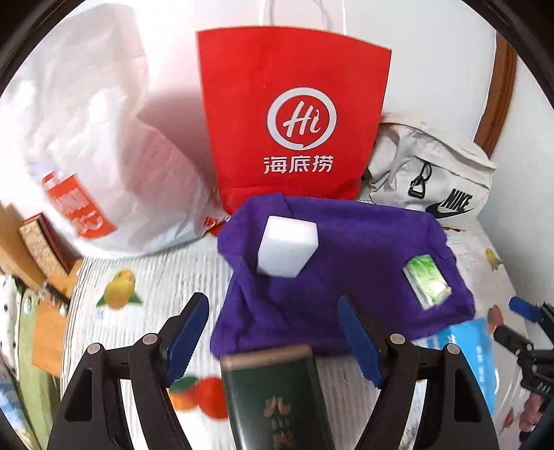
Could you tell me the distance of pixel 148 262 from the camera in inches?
10.76

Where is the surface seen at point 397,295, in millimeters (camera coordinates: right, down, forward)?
(171, 76, 251)

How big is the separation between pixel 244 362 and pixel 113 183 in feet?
0.644

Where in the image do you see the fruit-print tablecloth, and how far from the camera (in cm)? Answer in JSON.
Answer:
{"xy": [145, 277], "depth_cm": 25.8}

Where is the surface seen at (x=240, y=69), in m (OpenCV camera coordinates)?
(-0.035, -0.177, 0.166)

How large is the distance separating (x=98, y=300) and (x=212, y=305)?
0.185m

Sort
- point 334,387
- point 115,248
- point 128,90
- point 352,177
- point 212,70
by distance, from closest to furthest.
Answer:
point 128,90 → point 212,70 → point 334,387 → point 115,248 → point 352,177

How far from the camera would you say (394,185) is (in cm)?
30.9

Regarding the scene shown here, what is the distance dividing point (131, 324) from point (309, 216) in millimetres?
299

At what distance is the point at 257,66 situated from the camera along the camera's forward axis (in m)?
0.165

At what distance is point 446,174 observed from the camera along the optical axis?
0.258 meters

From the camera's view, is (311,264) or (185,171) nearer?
(185,171)

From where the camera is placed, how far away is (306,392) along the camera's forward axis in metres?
0.137

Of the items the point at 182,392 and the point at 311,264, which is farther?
the point at 311,264

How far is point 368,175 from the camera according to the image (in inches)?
13.05

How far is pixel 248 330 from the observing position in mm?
201

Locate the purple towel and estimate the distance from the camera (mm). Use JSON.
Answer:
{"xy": [346, 277], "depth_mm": 270}

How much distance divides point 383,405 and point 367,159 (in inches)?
12.48

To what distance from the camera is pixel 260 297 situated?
23.1cm
